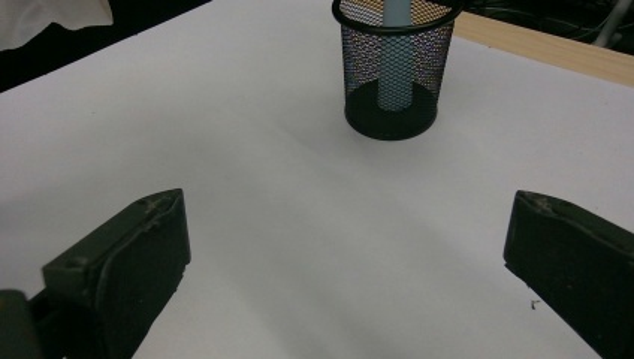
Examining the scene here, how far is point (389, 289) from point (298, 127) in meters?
0.17

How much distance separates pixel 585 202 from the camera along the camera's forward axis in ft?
0.71

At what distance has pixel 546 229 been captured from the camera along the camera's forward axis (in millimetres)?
75

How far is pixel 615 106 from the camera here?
0.27 m

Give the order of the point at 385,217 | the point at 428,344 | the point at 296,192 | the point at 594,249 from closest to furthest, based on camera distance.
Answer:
1. the point at 594,249
2. the point at 428,344
3. the point at 385,217
4. the point at 296,192

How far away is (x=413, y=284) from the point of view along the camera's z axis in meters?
0.20

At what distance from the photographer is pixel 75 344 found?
0.174ft

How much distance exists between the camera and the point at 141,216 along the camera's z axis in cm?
6.8

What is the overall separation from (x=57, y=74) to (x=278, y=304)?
0.44 meters

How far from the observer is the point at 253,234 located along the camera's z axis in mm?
232

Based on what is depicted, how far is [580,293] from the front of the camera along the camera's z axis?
0.07 m

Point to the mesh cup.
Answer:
(392,105)

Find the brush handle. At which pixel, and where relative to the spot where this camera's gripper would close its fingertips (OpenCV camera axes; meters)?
(396, 68), offset (0.046, -0.083, 0.110)

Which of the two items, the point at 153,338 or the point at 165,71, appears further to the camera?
the point at 165,71

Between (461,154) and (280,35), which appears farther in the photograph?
(280,35)

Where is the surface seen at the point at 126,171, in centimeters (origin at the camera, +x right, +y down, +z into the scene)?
(-17.0, -0.7, 28.9)

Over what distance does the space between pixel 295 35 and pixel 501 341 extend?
383 mm

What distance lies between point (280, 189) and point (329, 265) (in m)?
0.08

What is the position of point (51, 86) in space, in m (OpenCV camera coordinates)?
(-0.330, -0.116, 0.402)
